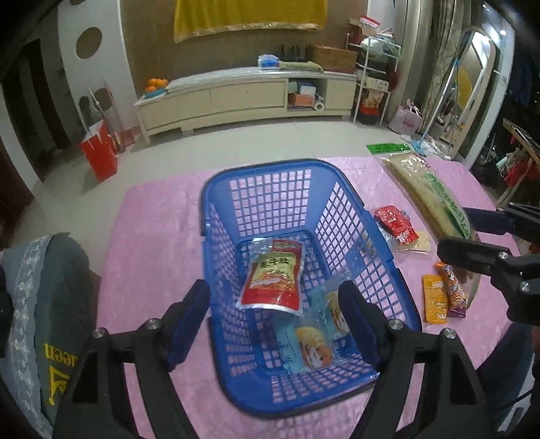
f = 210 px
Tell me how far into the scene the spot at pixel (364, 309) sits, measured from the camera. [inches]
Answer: 3.2 inches.
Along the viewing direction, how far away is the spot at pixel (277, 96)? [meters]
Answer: It's about 1.293 meters away.
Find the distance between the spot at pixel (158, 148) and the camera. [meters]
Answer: I'd say 1.283 meters.
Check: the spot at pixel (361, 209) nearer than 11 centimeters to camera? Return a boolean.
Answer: false
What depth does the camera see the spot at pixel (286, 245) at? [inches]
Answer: 11.9 inches from the camera.
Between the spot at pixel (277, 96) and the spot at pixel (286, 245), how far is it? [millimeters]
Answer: Just about 1386 millimeters.
